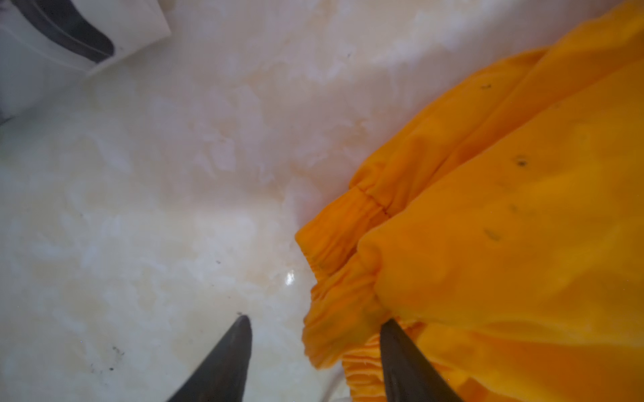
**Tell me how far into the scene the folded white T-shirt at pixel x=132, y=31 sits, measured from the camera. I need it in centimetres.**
10.5 centimeters or so.

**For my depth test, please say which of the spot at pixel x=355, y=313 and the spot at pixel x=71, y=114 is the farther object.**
It would be the spot at pixel x=71, y=114.

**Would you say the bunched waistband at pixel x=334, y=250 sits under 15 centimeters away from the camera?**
yes

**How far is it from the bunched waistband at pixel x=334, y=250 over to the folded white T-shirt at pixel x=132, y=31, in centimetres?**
Roughly 13.6 centimeters in a straight line.

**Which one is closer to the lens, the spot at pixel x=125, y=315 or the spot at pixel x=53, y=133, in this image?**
The spot at pixel x=53, y=133 sits closer.

